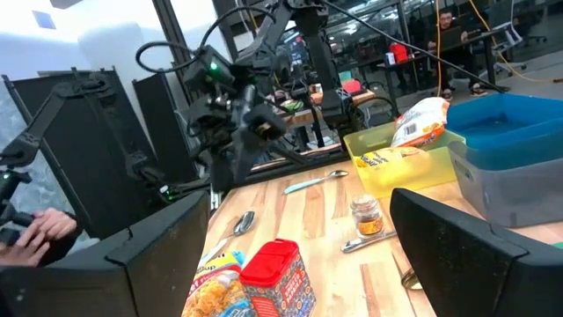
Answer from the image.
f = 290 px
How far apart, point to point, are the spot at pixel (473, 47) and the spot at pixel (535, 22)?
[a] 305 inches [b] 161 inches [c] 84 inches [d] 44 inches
d
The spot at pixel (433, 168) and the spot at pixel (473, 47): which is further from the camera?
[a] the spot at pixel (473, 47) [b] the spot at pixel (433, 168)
a
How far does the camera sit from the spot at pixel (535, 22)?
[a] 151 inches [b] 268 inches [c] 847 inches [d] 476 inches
a
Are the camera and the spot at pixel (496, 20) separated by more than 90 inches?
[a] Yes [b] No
a
